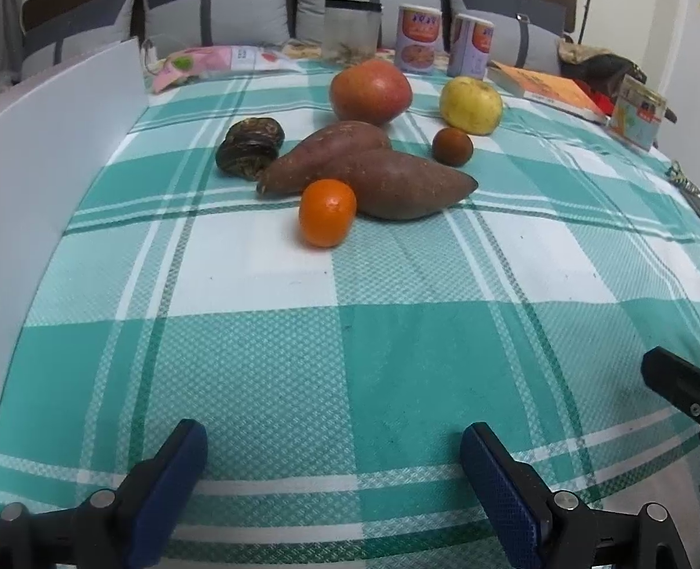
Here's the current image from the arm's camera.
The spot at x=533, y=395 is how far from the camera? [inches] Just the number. 5.0
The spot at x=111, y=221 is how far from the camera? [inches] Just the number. 7.5
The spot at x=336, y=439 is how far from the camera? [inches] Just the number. 4.4
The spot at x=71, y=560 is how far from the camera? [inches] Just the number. 1.7
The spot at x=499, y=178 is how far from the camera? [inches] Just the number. 10.0
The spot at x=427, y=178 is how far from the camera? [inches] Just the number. 7.2
